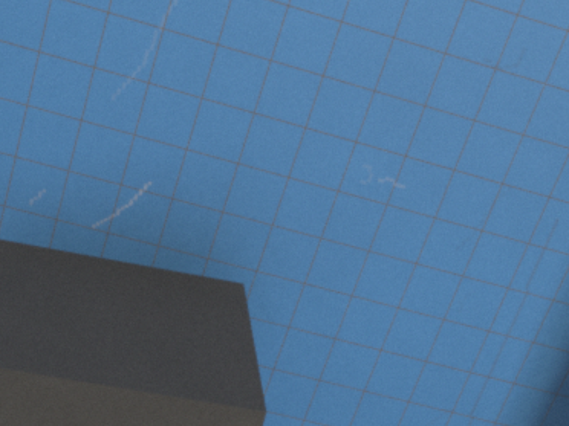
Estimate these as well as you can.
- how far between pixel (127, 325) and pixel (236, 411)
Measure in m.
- Best guess: 0.025 m.
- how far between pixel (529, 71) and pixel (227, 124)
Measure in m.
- Best guess: 0.050 m.
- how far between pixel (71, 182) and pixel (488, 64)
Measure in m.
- Best guess: 0.071 m.
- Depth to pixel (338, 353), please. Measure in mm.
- I'd estimate 181 mm.
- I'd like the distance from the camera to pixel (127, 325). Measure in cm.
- 14.7 cm.
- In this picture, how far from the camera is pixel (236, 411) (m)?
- 0.133 m.
